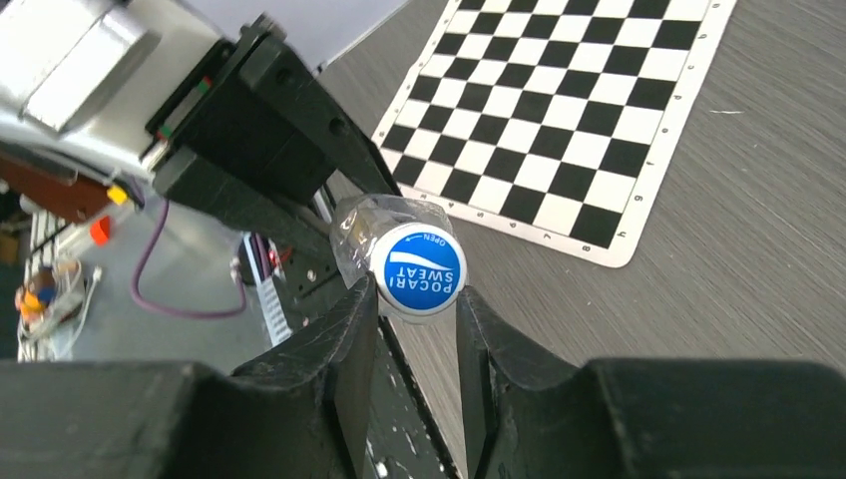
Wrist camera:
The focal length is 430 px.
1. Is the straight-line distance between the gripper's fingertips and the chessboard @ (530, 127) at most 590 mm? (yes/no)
yes
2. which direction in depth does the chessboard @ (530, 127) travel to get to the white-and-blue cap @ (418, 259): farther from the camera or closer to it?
closer
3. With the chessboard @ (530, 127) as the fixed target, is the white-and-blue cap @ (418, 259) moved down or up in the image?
up
